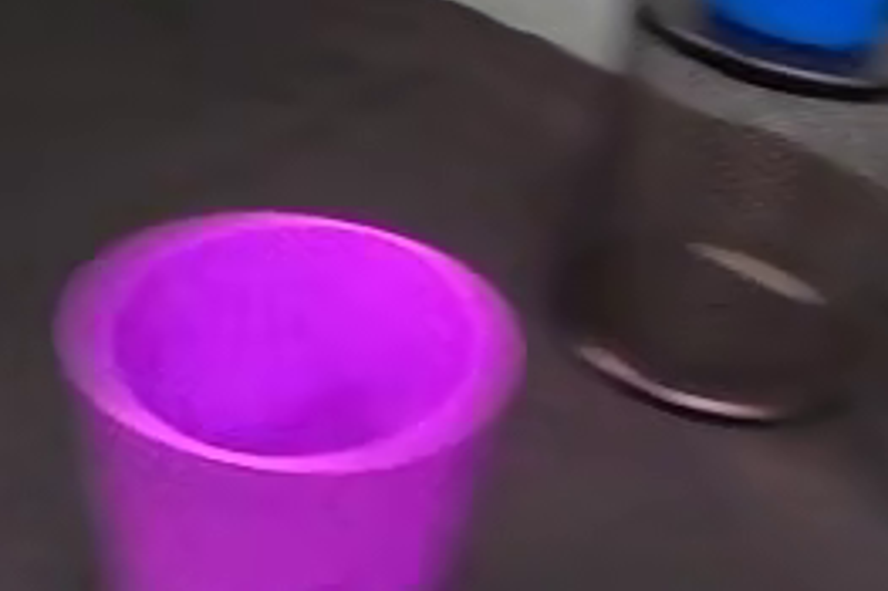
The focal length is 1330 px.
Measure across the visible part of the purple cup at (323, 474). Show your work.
Physical size ≈ 5.6 cm
Opposite edges: (96, 520), (484, 443)
Apparent size = √((484 - 96)² + (520 - 443)²) = 396 px
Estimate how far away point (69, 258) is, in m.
0.344
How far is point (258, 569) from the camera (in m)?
0.181
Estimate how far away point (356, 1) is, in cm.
51.2
